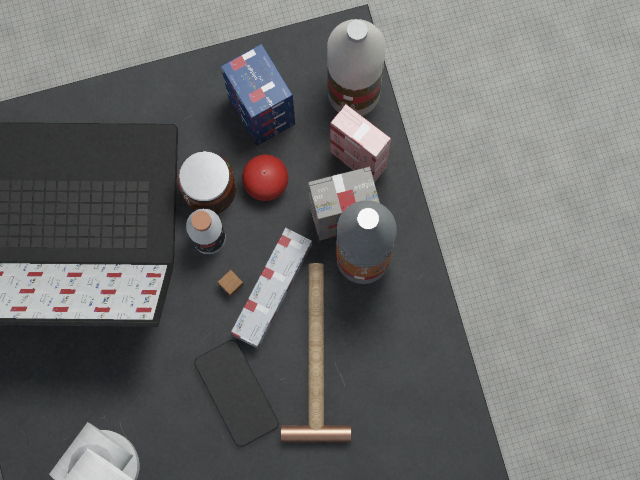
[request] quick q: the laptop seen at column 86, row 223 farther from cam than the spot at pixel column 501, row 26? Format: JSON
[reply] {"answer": false}
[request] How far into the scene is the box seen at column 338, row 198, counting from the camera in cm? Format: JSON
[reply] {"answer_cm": 218}
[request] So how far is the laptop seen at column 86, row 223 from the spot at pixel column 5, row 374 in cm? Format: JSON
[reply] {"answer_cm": 28}
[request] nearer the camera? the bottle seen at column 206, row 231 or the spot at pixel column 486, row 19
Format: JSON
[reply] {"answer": "bottle seen at column 206, row 231"}
